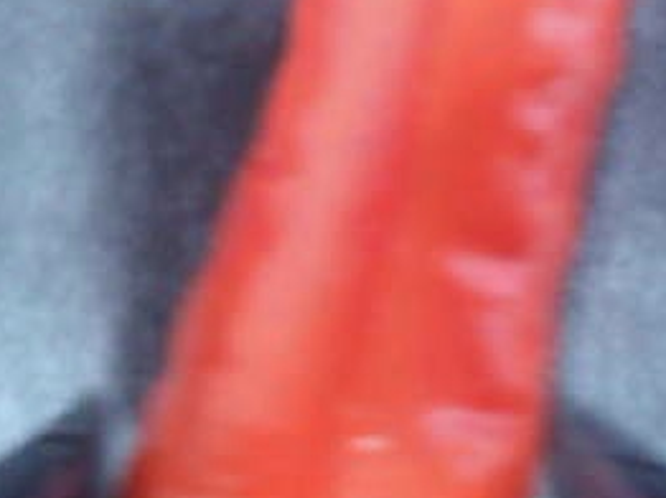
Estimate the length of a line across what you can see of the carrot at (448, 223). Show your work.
Actual size ≈ 2.9 cm
Endpoints: (237, 177), (570, 250)
Apparent size = √((570 − 237)² + (250 − 177)²) = 341 px
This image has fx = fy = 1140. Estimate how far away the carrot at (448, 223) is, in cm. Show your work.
Distance = focal length × actual size / apparent size = 1140 × 2.9 / 341 = 9.7 cm
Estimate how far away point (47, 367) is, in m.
0.136
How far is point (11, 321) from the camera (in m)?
0.135
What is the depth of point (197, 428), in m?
0.095
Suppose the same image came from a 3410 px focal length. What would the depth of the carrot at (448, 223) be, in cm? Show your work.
Distance = focal length × actual size / apparent size = 3410 × 2.9 / 341 = 29.0 cm
